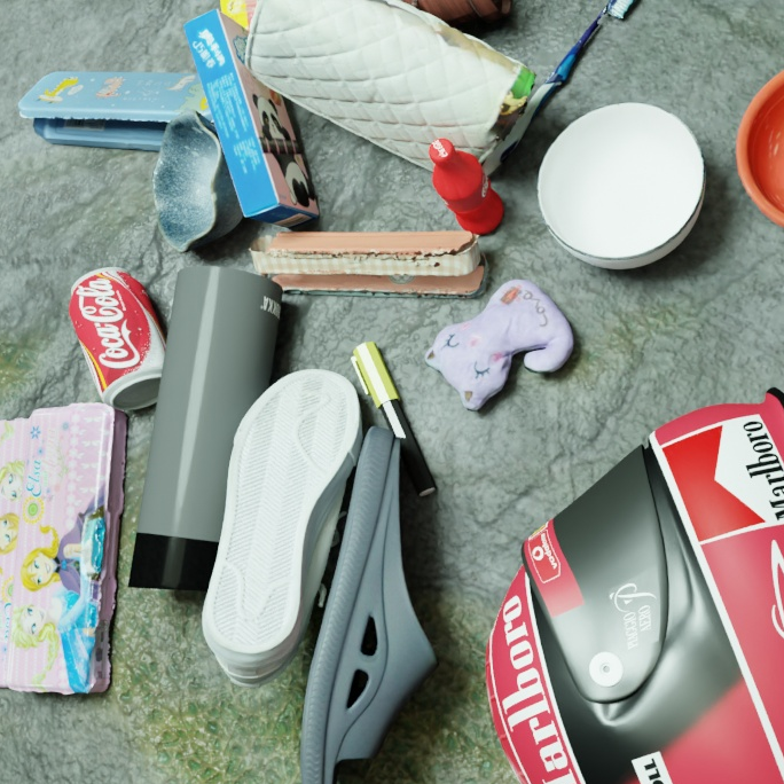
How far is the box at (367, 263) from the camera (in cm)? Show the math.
Opposite edges: (252, 262), (483, 262)
Actual size across the view ≈ 17.8 cm
Size in the image = 483 - 252 = 231 px
Focal length ≈ 1050 px
Distance = focal length × actual size / size in the image = 1050 × 17.8 / 231 = 80.9 cm
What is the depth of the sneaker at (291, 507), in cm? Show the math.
Opposite edges: (318, 368), (229, 679)
Actual size across the view ≈ 23.1 cm
Size in the image = √((318 - 229)² + (679 - 368)²) = 323 px
Distance = focal length × actual size / size in the image = 1050 × 23.1 / 323 = 75.1 cm
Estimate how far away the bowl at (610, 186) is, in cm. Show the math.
Opposite edges: (537, 186), (704, 186)
Actual size across the view ≈ 11.8 cm
Size in the image = 704 - 537 = 167 px
Distance = focal length × actual size / size in the image = 1050 × 11.8 / 167 = 74.2 cm
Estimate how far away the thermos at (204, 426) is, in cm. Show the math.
Opposite edges: (231, 267), (180, 589)
Actual size across the view ≈ 24.8 cm
Size in the image = √((231 - 180)² + (589 - 267)²) = 326 px
Distance = focal length × actual size / size in the image = 1050 × 24.8 / 326 = 79.9 cm
